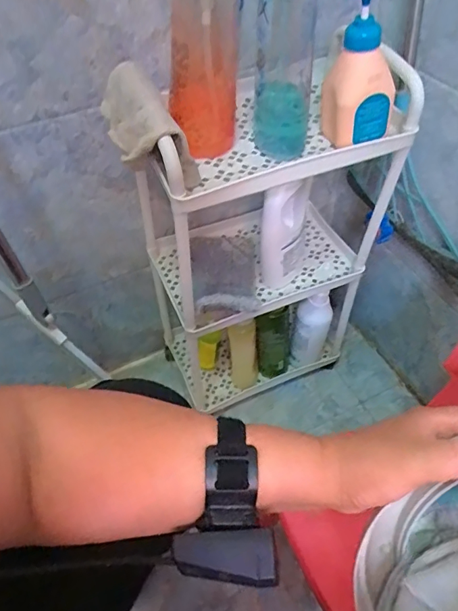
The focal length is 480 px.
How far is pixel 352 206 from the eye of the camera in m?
0.950

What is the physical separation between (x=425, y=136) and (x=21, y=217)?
0.595 meters

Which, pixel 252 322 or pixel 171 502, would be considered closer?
pixel 171 502

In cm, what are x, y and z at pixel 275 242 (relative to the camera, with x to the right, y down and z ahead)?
(6.8, -9.1, 69.1)

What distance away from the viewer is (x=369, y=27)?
489 millimetres

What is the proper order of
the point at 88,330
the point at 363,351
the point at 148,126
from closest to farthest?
1. the point at 148,126
2. the point at 88,330
3. the point at 363,351

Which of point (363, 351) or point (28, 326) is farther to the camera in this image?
point (363, 351)

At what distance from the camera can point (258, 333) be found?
2.848ft

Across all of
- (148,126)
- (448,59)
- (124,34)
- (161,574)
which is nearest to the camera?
(148,126)

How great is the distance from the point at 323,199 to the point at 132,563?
77.8 centimetres

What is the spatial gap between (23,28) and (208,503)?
511mm

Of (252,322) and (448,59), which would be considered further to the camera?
(252,322)

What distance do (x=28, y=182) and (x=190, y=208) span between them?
262mm

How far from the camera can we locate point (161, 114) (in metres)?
0.456

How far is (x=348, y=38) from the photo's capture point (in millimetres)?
493

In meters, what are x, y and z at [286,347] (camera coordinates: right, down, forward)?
(0.110, 0.080, 0.904)

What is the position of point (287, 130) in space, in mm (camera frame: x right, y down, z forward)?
(73, -220, 597)

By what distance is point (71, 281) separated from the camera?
2.554 ft

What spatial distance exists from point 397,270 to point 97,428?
2.285 ft

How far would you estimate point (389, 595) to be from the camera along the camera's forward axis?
0.372 m

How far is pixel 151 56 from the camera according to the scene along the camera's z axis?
1.936 ft

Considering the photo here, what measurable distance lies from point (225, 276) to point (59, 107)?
1.100 feet

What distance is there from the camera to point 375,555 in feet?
1.257
